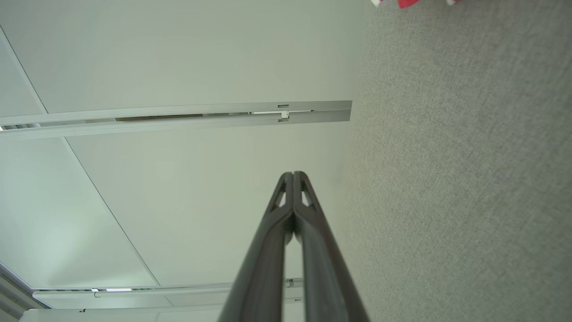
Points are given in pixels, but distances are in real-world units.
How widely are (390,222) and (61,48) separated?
0.900 m

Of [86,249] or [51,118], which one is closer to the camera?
[51,118]

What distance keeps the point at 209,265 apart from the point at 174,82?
2.977ft

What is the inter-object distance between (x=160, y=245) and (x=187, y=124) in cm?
64.1

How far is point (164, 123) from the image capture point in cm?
70.3

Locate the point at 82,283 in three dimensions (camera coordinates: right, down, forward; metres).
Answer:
(-1.106, 0.670, 1.136)

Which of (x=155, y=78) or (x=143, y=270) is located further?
(x=143, y=270)

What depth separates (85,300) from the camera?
1202 mm

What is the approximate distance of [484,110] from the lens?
13.4 centimetres

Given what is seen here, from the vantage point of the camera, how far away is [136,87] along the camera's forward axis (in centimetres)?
65.2

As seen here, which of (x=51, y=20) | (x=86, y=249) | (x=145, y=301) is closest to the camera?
(x=51, y=20)

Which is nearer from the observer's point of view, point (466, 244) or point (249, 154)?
point (466, 244)

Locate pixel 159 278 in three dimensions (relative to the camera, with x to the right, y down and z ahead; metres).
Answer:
(-0.670, 0.626, 1.142)

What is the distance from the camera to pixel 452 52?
0.156 metres

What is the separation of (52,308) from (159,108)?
5.160 feet

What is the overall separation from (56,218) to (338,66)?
124.8cm

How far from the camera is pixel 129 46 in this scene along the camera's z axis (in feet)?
1.930

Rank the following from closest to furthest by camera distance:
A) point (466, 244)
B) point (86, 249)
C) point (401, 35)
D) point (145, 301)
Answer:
1. point (466, 244)
2. point (401, 35)
3. point (86, 249)
4. point (145, 301)

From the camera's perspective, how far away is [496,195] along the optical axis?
0.424 feet

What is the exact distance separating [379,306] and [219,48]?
67.4 cm

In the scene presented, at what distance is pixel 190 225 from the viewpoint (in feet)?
3.141

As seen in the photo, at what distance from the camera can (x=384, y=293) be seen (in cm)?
27.8

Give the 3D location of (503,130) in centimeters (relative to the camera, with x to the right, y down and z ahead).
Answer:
(12.5, -1.7, 12.3)
